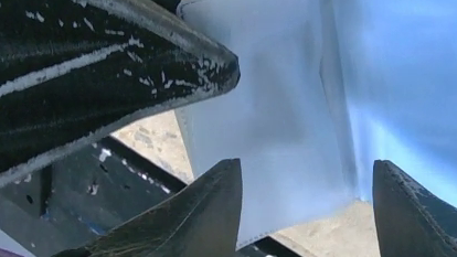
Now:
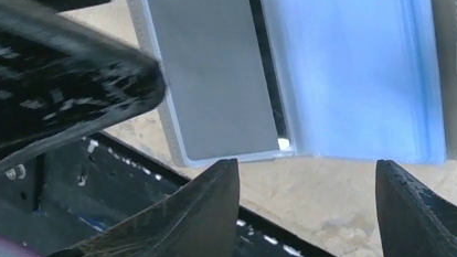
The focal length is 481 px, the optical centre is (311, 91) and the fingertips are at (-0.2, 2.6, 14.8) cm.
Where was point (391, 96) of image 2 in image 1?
out of view
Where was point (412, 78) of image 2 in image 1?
out of view
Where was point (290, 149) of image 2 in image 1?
[342, 189]
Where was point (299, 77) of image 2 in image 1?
[361, 111]
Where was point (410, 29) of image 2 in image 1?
out of view
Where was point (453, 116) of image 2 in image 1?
out of view
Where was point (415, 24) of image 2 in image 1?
out of view
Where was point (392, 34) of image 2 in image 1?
out of view
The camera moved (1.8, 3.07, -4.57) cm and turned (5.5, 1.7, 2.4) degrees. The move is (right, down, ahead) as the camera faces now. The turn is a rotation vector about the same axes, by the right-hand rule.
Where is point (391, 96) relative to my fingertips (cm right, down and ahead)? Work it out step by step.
Match in image 1: out of view, so can't triangulate
Depth by eye ≈ 19.9 cm
Right of the camera = (x − centre x) × depth ÷ focal length = (391 − 311) × 19.9 ÷ 481 = 3.3 cm
Down from the camera = (y − centre y) × depth ÷ focal length = (96 − 91) × 19.9 ÷ 481 = 0.2 cm
Offset = (right, down, depth) − fingertips = (3.3, 0.2, 19.9) − (-0.2, 2.6, 14.8) = (3.5, -2.4, 5.1) cm
Between the fingers? no
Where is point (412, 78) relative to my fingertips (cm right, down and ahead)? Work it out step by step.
Match in image 1: out of view, so can't triangulate
Depth by eye ≈ 19.3 cm
Right of the camera = (x − centre x) × depth ÷ focal length = (412 − 311) × 19.3 ÷ 481 = 4.1 cm
Down from the camera = (y − centre y) × depth ÷ focal length = (78 − 91) × 19.3 ÷ 481 = -0.5 cm
Offset = (right, down, depth) − fingertips = (4.1, -0.5, 19.3) − (-0.2, 2.6, 14.8) = (4.3, -3.1, 4.5) cm
Between the fingers? no
